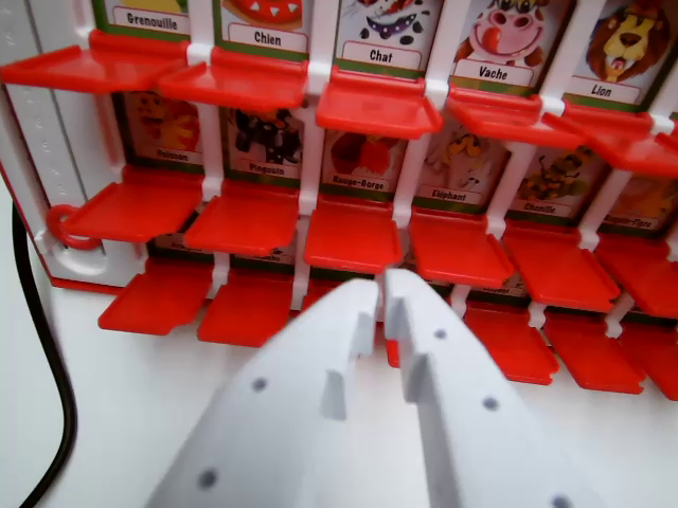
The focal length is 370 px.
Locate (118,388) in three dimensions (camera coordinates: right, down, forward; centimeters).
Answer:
(-9.1, 5.9, 14.9)

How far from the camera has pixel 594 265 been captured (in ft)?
0.378

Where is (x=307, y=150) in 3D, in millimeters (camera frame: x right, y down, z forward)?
(-11, -28, 112)

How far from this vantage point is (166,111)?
0.367ft

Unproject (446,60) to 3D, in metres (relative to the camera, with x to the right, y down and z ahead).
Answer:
(0.027, -0.047, 0.095)

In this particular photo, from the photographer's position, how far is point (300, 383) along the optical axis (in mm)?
63

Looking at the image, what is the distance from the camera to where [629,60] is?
0.317 ft

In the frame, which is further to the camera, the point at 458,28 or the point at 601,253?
the point at 601,253

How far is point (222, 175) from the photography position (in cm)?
11.8

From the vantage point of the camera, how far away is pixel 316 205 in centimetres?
11.9

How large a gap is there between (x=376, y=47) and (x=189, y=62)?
0.049 metres

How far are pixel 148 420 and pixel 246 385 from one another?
11.6cm

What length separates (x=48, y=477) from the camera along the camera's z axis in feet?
0.444

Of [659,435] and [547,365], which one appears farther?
[659,435]

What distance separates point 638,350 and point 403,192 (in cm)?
11.3

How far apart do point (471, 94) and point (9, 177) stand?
0.478 ft

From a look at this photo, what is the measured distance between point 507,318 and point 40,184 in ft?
0.585

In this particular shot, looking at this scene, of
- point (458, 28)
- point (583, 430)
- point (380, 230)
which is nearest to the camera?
point (458, 28)

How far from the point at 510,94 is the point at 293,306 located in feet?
0.333

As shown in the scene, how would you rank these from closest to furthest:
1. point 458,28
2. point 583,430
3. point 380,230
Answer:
point 458,28, point 380,230, point 583,430

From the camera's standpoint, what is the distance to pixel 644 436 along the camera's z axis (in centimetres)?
15.9

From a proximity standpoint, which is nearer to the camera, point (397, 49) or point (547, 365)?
point (397, 49)

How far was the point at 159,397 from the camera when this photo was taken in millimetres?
149
